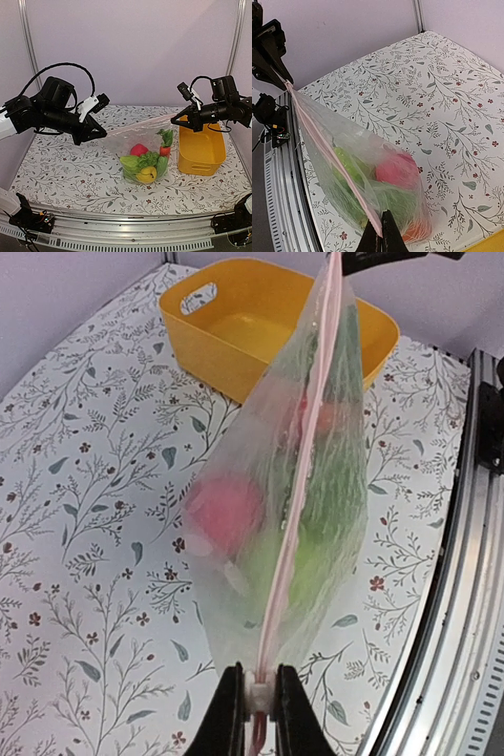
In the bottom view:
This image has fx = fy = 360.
depth of the point at <88, 354>:
53.9 cm
camera depth of the point at <186, 649>:
34.7 cm
the point at <81, 352> camera distance:
54.3 cm
depth reading for the point at <387, 615>:
36.6 cm
